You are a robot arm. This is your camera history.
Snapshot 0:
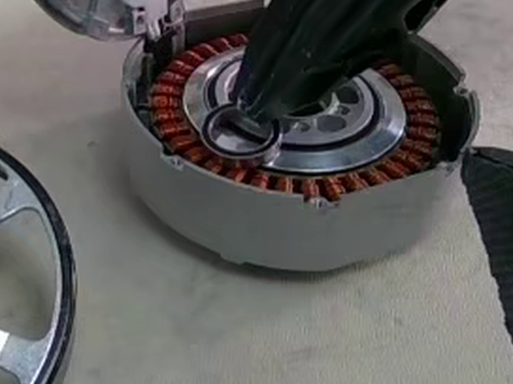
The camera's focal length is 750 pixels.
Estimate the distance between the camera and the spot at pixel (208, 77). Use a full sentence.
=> The depth of the spot at pixel (208, 77) is 0.205 metres.
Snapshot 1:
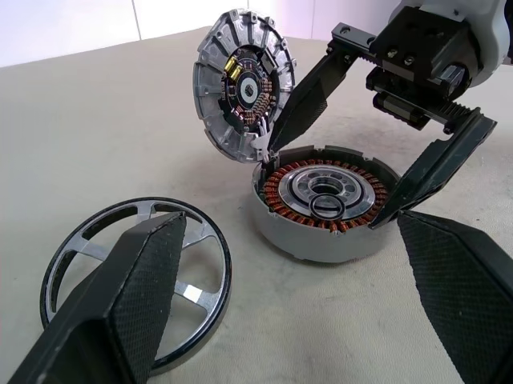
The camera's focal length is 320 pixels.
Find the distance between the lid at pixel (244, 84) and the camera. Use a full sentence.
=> From the viewpoint of this photo, the lid at pixel (244, 84) is 0.194 metres away.
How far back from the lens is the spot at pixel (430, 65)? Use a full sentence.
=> From where the picture was taken, the spot at pixel (430, 65) is about 0.143 metres away.
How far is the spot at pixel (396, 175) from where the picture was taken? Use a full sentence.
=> The camera is separated from the spot at pixel (396, 175) by 0.201 metres.
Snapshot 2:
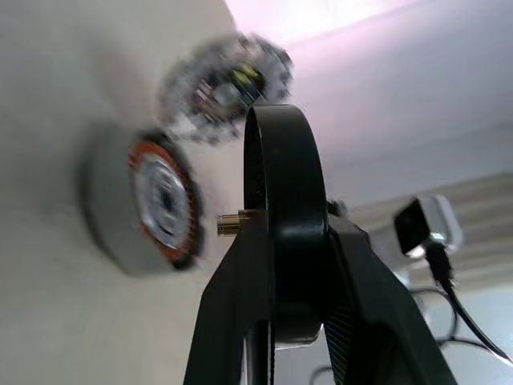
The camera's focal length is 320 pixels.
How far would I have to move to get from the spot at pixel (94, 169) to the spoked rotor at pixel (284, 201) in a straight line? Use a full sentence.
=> Taking depth into account, the spot at pixel (94, 169) and the spoked rotor at pixel (284, 201) are 0.147 metres apart.
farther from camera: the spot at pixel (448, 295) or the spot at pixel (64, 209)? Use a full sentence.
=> Comparing the spot at pixel (64, 209) and the spot at pixel (448, 295), the more distant object is the spot at pixel (448, 295).
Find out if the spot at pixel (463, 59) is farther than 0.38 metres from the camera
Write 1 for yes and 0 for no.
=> 1
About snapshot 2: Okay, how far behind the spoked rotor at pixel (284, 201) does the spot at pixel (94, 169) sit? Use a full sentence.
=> Along the depth axis, the spot at pixel (94, 169) lies beyond the spoked rotor at pixel (284, 201) by 0.104 metres.
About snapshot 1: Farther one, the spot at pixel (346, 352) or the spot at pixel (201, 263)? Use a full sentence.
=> As for the spot at pixel (346, 352) and the spot at pixel (201, 263), the farther away is the spot at pixel (201, 263).
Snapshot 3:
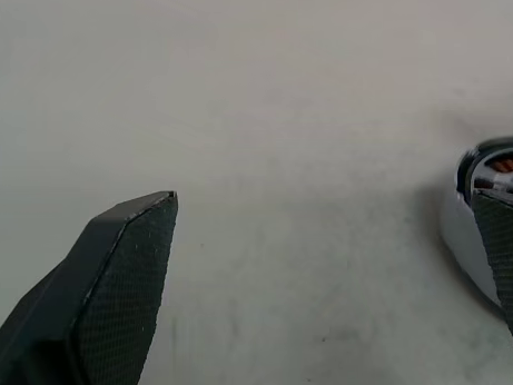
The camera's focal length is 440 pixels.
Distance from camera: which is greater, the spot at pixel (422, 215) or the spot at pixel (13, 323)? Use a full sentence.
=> In terms of distance to the camera, between the spot at pixel (422, 215) and the spot at pixel (13, 323) the larger belongs to the spot at pixel (422, 215).
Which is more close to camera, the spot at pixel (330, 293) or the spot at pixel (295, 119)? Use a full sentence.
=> Out of the spot at pixel (330, 293) and the spot at pixel (295, 119), closest to the camera is the spot at pixel (330, 293).
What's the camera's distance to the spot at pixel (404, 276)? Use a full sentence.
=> The z-distance from the camera to the spot at pixel (404, 276) is 0.171 metres.
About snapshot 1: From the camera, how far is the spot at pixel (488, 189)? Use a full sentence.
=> The spot at pixel (488, 189) appears at a camera distance of 0.232 metres.
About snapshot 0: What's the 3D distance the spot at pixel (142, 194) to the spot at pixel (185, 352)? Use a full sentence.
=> The vector from the spot at pixel (142, 194) to the spot at pixel (185, 352) has a length of 0.042 metres.
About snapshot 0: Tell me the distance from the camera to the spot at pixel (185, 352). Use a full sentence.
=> The spot at pixel (185, 352) sits 0.165 metres from the camera.
